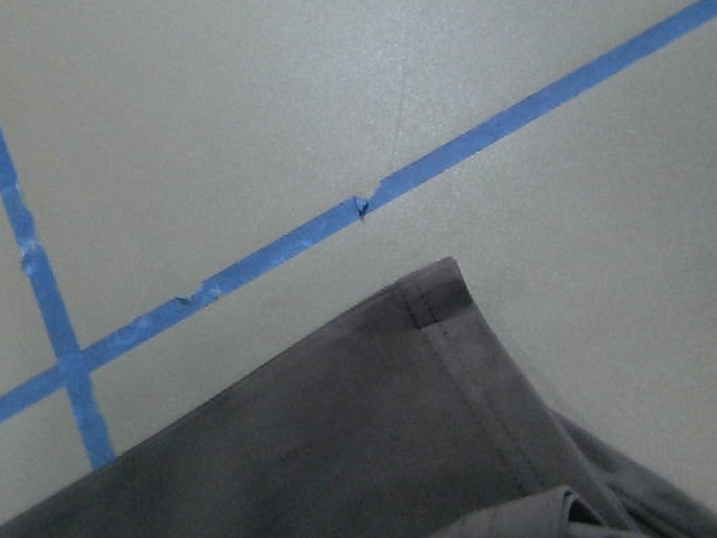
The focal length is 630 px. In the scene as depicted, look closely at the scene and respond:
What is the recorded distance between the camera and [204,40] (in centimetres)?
29.4

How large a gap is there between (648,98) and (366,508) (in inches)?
7.14

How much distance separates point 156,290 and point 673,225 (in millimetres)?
192

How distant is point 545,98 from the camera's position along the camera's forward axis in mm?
246

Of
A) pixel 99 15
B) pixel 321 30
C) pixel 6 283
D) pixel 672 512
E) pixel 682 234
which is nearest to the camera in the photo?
pixel 672 512

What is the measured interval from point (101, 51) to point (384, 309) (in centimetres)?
19.3

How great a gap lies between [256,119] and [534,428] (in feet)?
0.548

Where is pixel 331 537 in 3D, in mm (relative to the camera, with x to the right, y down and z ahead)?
(-9, 85, 200)

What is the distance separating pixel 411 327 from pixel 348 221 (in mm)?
49

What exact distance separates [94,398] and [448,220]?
5.78 inches

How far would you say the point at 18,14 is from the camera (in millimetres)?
324

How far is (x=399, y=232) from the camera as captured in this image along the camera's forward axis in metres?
0.237

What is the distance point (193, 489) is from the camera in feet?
0.701

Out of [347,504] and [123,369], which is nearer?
[347,504]

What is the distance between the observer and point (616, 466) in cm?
19.2

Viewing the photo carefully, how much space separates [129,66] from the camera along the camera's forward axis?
0.296 m

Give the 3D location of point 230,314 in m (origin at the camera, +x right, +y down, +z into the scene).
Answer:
(-0.048, 0.017, 0.237)

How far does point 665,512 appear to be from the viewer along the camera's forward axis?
0.605 ft

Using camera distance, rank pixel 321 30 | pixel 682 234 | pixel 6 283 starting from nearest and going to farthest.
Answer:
pixel 682 234 → pixel 6 283 → pixel 321 30

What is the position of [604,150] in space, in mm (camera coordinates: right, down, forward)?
(91, -44, 234)

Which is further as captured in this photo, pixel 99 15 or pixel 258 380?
pixel 99 15

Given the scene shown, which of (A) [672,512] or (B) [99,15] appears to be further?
(B) [99,15]

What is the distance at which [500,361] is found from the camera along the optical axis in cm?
21.1
